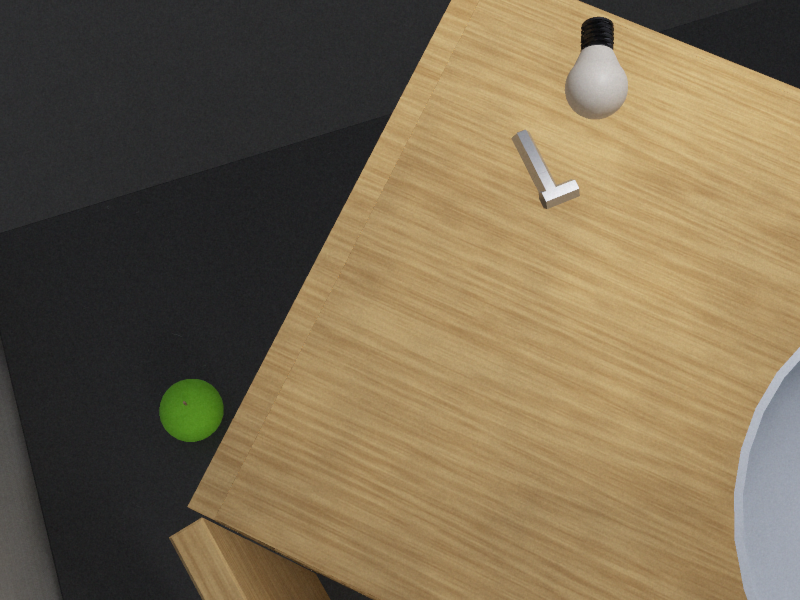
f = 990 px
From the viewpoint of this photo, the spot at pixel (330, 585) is 96.8 cm away.
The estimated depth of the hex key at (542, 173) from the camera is 40.6 cm.
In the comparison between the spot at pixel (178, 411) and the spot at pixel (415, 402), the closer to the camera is the spot at pixel (415, 402).
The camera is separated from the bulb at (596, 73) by 40.0 cm.
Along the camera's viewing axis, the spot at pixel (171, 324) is 104.4 cm out.
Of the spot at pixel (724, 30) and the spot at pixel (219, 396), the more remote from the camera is the spot at pixel (724, 30).
